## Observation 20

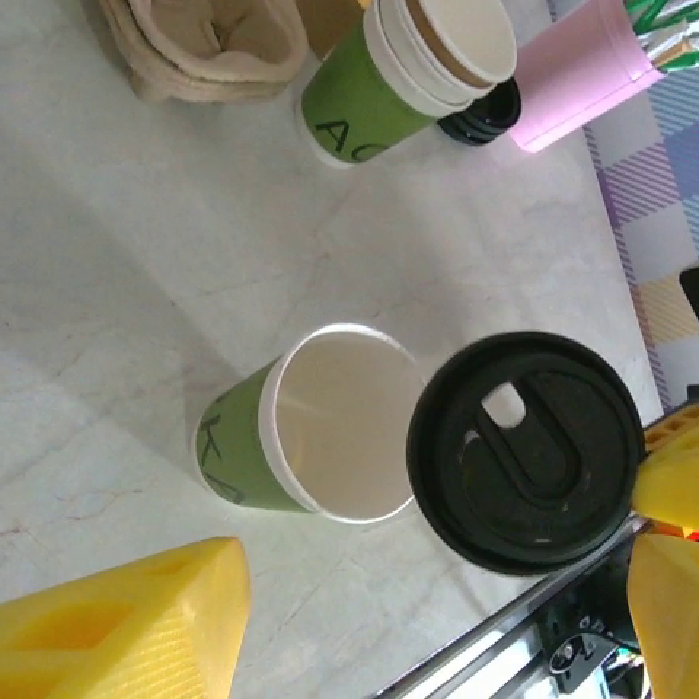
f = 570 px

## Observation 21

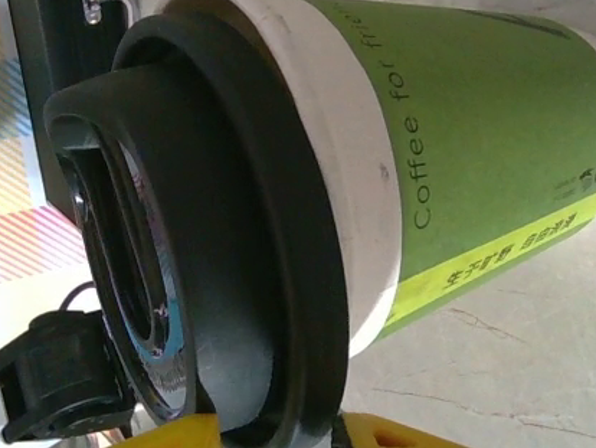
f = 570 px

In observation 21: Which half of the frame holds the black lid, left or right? left
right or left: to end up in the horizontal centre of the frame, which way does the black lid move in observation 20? left
